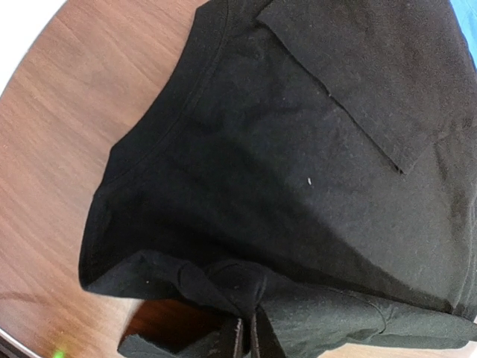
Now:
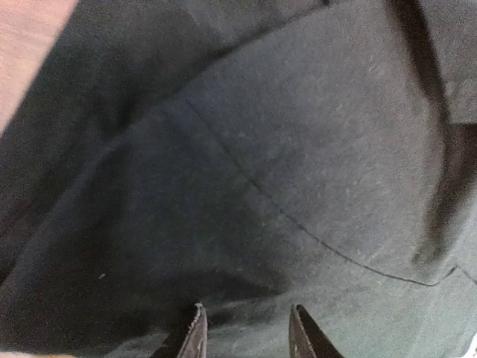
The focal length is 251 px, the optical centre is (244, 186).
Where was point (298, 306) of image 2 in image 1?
on the gripper
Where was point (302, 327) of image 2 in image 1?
on the gripper
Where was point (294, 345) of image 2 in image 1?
on the gripper
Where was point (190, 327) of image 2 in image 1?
on the gripper
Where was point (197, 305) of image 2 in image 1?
on the gripper
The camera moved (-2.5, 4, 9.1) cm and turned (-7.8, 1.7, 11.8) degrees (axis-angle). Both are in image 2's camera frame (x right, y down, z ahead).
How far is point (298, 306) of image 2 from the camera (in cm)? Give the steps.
Same point in image 1: it moves with the camera, so can't triangulate
Depth ~ 8.6 cm
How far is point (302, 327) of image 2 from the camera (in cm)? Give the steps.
Same point in image 1: it moves with the camera, so can't triangulate
Depth ~ 7.3 cm
